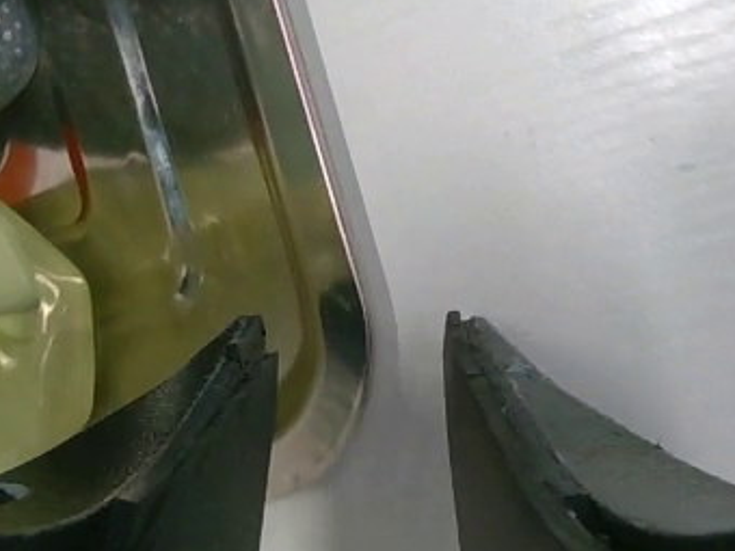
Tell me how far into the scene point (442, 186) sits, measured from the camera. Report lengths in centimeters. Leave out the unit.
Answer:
15.2
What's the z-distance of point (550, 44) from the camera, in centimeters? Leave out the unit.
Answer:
14.1
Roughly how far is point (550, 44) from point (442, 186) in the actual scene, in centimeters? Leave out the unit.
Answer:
3.1
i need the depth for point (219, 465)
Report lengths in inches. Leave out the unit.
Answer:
3.7
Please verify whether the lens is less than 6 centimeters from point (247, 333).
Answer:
no
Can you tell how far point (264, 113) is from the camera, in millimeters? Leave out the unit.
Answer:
160
